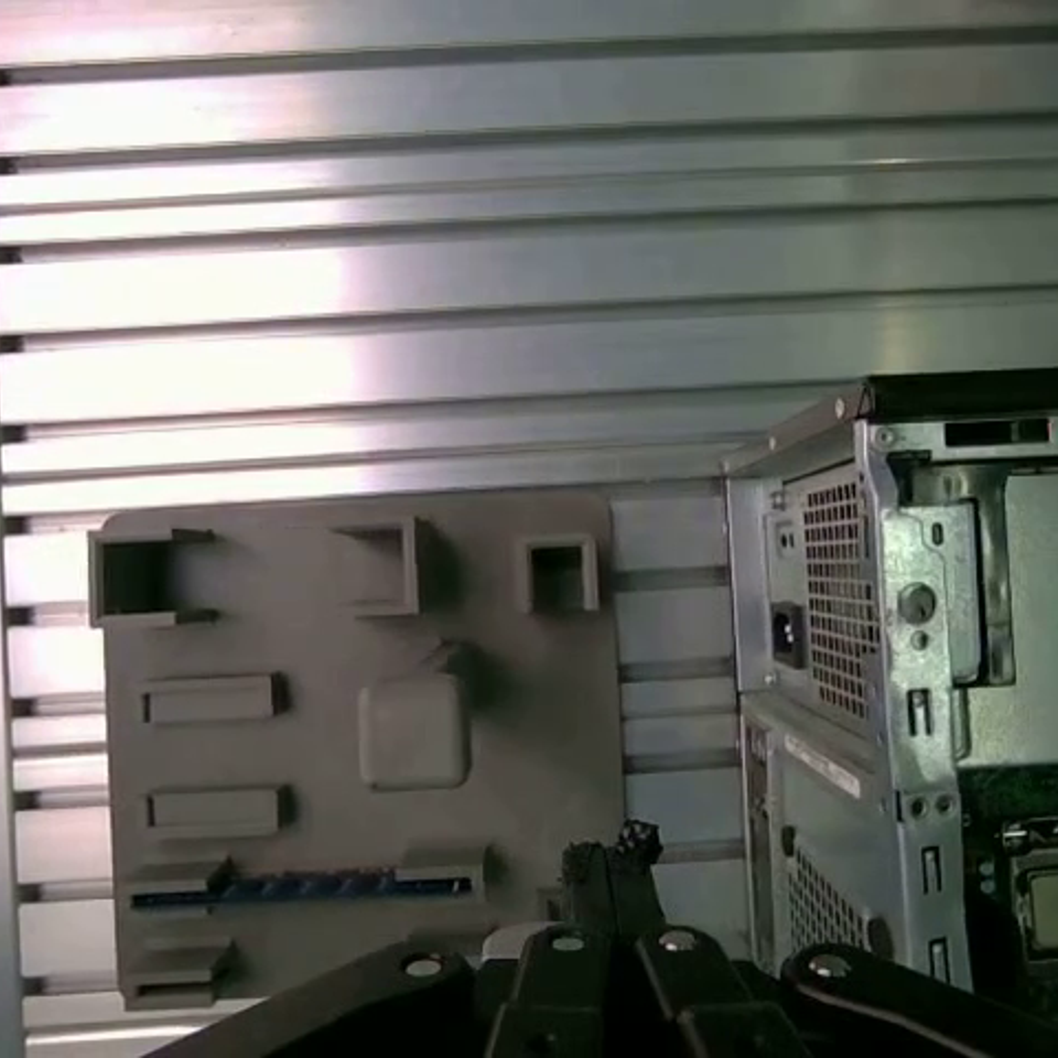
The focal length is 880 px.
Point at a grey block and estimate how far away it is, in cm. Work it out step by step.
Pixel: (212, 699)
Opposite edges: (142, 703), (276, 696)
Size in pixels = sqrt((276 - 142)^2 + (703 - 696)^2) = 134 px
Physical size: about 5.7 cm
Distance = focal length * physical size / size in pixels = 880 * 5.7 / 134 = 37.4 cm
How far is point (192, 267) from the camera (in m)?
0.384
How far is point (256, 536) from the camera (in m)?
0.374
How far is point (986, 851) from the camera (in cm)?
36.3
